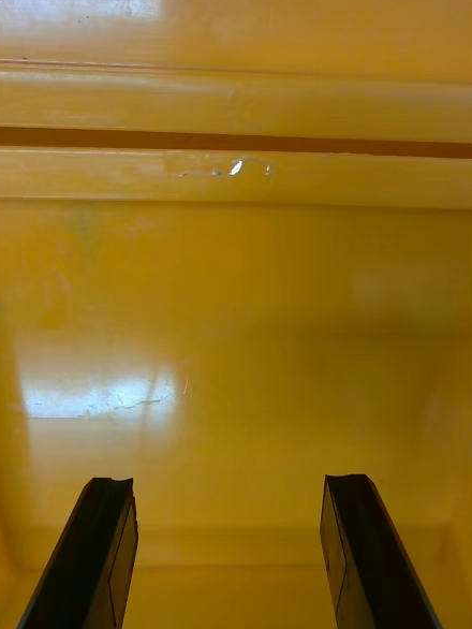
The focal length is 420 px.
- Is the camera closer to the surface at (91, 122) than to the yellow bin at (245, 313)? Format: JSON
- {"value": true}
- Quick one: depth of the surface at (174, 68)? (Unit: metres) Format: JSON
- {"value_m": 0.162}
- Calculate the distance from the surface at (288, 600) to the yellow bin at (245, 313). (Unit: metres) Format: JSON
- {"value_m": 0.207}
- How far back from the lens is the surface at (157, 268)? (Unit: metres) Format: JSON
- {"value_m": 0.201}
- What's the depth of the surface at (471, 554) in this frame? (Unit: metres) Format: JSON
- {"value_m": 0.274}
